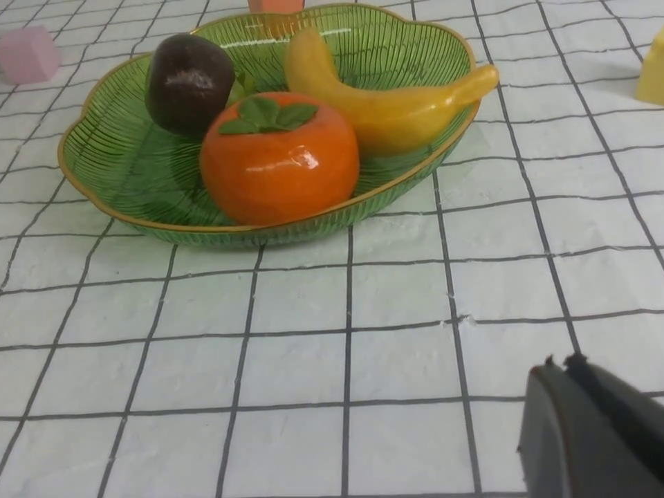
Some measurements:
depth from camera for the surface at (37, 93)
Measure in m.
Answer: 0.522 m
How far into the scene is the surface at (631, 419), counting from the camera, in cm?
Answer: 9.1 cm
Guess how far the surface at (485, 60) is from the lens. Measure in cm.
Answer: 45.4 cm
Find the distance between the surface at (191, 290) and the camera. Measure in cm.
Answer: 31.8 cm
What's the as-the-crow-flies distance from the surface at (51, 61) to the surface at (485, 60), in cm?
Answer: 36.2 cm
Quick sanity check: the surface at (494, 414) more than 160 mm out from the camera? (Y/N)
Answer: Y
